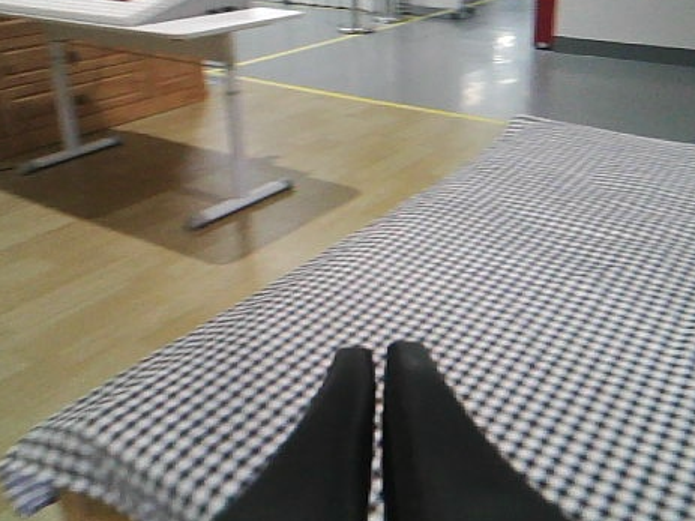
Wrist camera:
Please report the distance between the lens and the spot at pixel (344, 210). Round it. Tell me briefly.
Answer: 2.7 meters.
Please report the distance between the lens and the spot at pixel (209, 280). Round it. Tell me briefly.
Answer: 2.2 meters.
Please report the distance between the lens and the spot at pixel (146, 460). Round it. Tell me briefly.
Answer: 0.8 meters.
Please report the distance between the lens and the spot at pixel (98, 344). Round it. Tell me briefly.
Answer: 1.9 meters.
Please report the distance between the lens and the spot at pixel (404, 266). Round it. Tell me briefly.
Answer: 1.2 meters.
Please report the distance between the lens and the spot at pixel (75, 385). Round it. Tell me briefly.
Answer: 1.8 meters.
